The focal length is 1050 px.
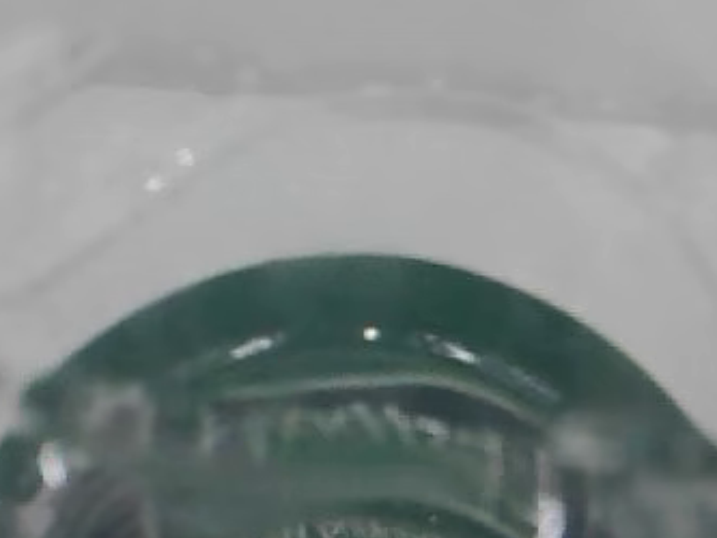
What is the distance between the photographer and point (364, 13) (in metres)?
0.33

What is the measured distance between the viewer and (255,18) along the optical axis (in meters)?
0.33

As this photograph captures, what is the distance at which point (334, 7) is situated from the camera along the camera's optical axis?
326 mm

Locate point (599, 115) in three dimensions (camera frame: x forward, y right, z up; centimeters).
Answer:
(33.1, 7.5, 4.8)

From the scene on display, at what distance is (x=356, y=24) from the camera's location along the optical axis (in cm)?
32.9

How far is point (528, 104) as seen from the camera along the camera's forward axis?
0.34 m

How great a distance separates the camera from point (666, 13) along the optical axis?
317 millimetres

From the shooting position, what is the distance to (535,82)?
33.3 cm

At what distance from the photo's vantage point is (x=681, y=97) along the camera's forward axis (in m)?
0.33

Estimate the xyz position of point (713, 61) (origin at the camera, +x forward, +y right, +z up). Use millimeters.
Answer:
(324, 108, 63)

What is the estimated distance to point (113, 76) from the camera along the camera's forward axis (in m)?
0.34
